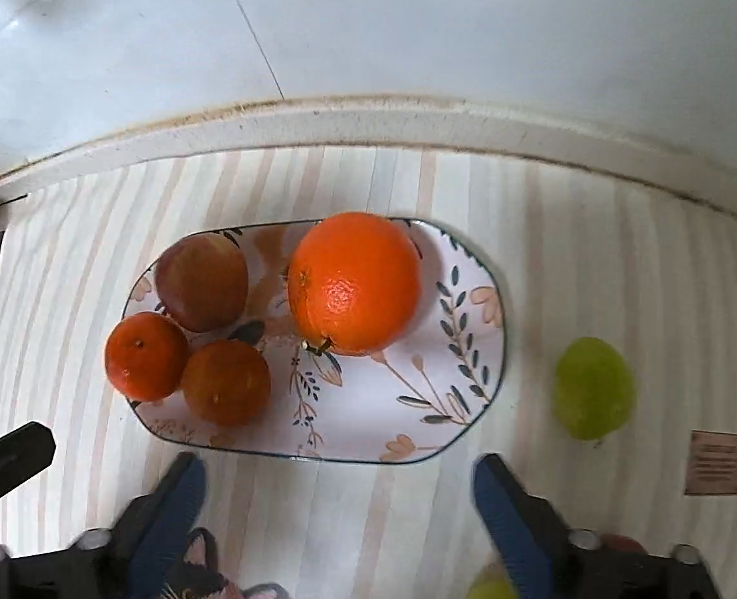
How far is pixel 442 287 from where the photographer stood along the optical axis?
0.261 metres

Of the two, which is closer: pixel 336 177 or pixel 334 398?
pixel 334 398

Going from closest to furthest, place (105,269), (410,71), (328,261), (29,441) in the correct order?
(29,441) → (328,261) → (410,71) → (105,269)

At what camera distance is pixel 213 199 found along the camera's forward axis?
327mm

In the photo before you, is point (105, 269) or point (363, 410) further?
point (105, 269)

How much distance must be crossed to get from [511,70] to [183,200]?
0.295 meters

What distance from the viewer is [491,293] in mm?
238

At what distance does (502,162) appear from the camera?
0.301 metres

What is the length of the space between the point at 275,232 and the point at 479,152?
0.582 ft

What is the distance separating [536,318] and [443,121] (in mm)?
163

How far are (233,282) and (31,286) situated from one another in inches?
12.49

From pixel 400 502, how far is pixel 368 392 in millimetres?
74

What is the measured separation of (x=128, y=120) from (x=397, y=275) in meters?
0.317

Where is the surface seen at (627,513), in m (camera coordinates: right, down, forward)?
(0.183, 0.137, 0.201)

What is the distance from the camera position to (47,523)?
243mm

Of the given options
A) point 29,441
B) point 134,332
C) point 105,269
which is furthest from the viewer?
point 105,269

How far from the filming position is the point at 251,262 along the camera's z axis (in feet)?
0.930

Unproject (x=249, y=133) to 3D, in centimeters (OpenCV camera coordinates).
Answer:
(-10.2, -15.0, 32.2)

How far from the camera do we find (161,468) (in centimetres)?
25.2

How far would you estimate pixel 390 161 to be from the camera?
314 mm

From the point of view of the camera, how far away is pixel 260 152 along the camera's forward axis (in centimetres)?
33.7

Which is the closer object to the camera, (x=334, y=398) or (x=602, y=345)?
(x=602, y=345)

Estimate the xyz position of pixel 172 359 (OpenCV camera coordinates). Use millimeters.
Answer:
(-126, 36, 232)
